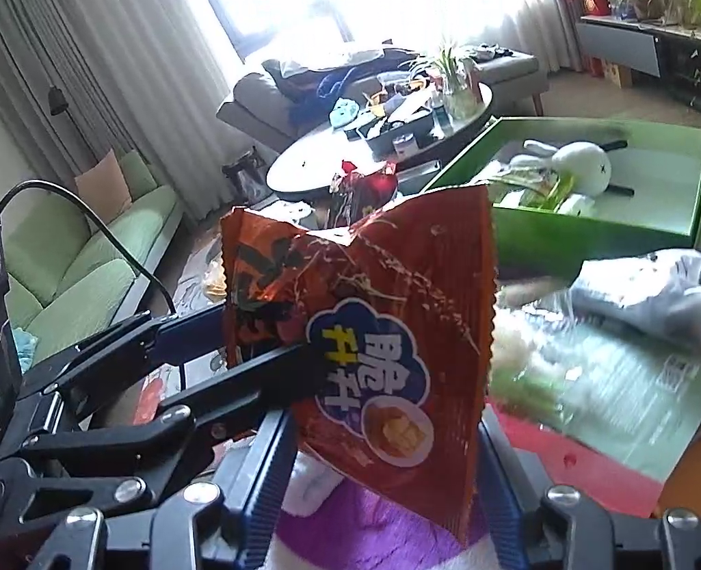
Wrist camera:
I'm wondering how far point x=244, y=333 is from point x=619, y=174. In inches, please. Roughly 18.2 inches.
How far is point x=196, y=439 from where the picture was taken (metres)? Close to 0.103 metres.
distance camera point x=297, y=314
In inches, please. Somewhere near 5.2 inches.
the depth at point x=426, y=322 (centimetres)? 10.9 centimetres.
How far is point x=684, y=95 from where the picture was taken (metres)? Point x=684, y=95 sits about 1.298 metres away.
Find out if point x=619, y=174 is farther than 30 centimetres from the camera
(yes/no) Yes
